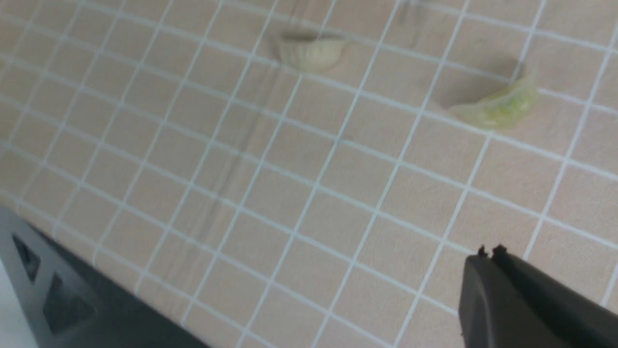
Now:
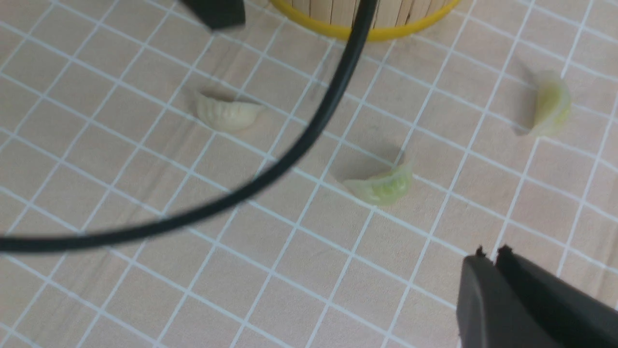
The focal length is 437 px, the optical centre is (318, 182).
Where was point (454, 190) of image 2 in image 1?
[595, 101]
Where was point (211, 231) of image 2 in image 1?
[310, 174]
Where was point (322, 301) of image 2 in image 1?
[435, 239]
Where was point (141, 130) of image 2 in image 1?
[232, 81]
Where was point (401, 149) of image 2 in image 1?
[519, 60]
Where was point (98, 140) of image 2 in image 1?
[195, 96]
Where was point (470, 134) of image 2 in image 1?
[609, 28]
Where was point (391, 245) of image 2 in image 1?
[513, 173]
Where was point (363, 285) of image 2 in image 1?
[482, 221]
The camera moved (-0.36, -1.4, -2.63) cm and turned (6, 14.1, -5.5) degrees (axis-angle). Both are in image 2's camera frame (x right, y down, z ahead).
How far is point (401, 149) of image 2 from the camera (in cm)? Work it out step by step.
In image 1: (519, 60)
Lens distortion: small
With the camera's turn undone = (519, 60) rotated by (-6, -14.1, 5.5) degrees = (405, 129)
Parallax in y = 129 - 149 = -20 px
Pixels from centre = 129 - 182 = -53 px
Depth = (focal length × move down - pixels from centre × move ahead) / parallax = (437 × (-1.4) - (-53) × (-2.63)) / (-20) = (-611.8 - 139.39) / (-20) = -751.19 / (-20) = 37.6 cm
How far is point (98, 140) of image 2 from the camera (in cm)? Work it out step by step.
In image 1: (195, 96)
Lens distortion: small
With the camera's turn undone = (195, 96) rotated by (-6, -14.1, 5.5) degrees = (79, 119)
Parallax in y = 119 - 140 = -21 px
Pixels from centre = 119 - 182 = -63 px
Depth = (focal length × move down - pixels from centre × move ahead) / parallax = (437 × (-1.4) - (-63) × (-2.63)) / (-21) = (-611.8 - 165.69) / (-21) = -777.49 / (-21) = 37.0 cm
